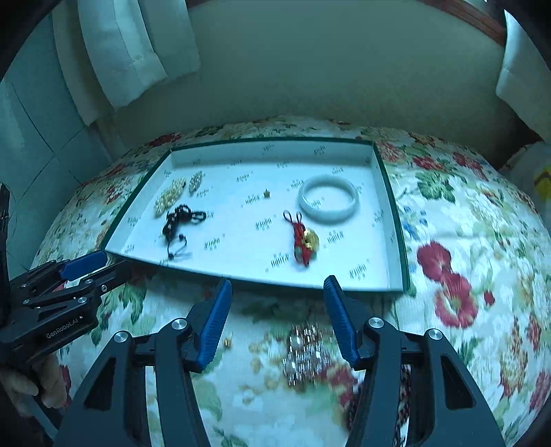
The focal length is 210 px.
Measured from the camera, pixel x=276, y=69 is 0.385m away.
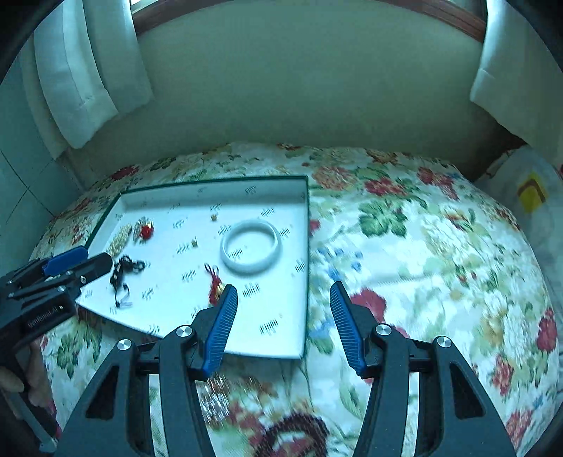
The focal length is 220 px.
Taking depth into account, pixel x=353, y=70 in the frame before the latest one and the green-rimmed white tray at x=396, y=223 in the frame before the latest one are 0.406m apart.
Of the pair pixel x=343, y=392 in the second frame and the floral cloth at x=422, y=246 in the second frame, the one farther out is the floral cloth at x=422, y=246 in the second frame.
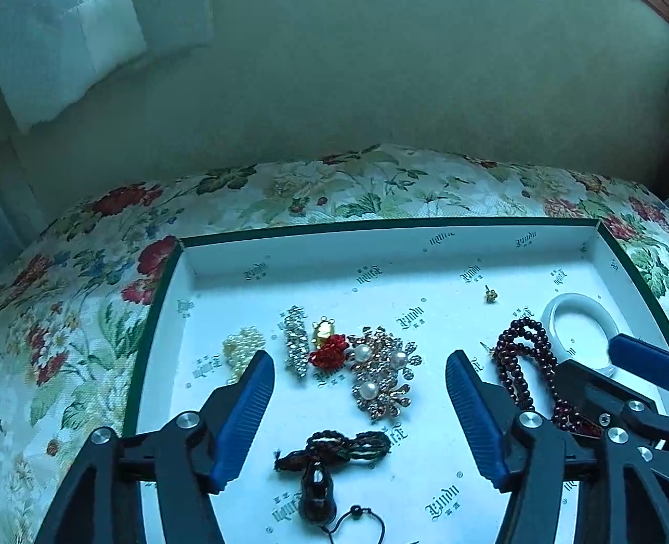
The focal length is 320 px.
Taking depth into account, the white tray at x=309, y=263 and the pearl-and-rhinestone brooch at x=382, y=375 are 0.093m apart.
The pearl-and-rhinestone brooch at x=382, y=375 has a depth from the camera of 0.153m.
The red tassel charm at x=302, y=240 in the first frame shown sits 0.196m from the camera.
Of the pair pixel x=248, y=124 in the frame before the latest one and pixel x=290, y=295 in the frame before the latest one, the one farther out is pixel x=248, y=124 in the frame before the latest one.
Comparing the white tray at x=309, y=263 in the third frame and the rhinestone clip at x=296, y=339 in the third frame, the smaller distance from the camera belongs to the rhinestone clip.
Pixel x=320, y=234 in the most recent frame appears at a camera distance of 0.202m.
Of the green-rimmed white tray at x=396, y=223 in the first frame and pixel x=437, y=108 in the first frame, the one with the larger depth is pixel x=437, y=108 in the first frame.
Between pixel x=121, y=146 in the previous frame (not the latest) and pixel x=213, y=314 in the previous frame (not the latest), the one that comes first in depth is pixel x=213, y=314 in the previous frame (not the latest).
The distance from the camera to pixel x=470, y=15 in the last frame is 0.277m.
